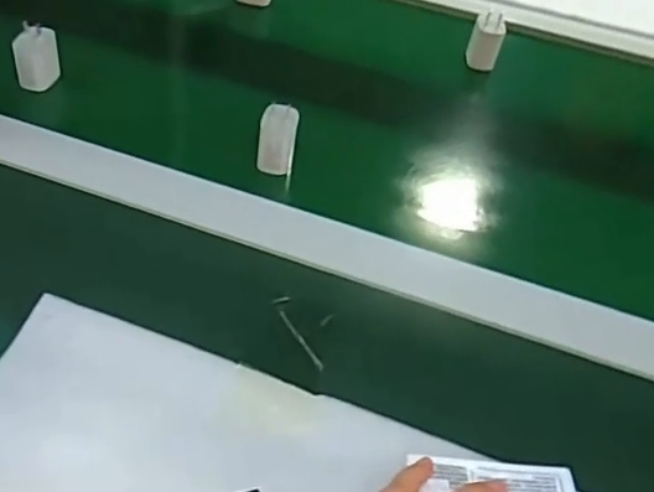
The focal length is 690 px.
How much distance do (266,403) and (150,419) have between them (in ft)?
0.24

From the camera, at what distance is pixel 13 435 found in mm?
401

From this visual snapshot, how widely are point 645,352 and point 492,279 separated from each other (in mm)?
117

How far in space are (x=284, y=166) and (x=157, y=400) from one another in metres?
0.25

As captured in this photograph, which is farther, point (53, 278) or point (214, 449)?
point (53, 278)

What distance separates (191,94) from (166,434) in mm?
436

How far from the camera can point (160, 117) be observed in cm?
72.0

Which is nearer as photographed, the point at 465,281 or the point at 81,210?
the point at 465,281

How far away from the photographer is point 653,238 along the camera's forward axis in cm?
67.4

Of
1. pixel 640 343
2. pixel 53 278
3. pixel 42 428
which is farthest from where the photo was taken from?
pixel 53 278

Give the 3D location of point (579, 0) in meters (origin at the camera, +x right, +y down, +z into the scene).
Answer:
(0.314, -0.308, 0.869)

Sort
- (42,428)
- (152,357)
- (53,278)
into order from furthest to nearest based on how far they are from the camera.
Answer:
1. (53,278)
2. (152,357)
3. (42,428)

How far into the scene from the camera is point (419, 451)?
1.450ft

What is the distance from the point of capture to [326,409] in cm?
45.0

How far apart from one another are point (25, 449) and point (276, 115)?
1.050 feet

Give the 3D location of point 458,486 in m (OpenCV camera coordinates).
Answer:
(0.077, 0.142, 0.432)

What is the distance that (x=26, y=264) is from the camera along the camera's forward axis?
644 mm

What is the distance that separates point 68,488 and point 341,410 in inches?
6.60

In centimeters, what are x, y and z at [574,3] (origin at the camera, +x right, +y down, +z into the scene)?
(30.7, -30.4, 86.6)

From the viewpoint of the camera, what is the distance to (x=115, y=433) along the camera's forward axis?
1.355 feet

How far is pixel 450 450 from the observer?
0.45 meters

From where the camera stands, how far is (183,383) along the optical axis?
444 mm

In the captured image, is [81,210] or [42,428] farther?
[81,210]
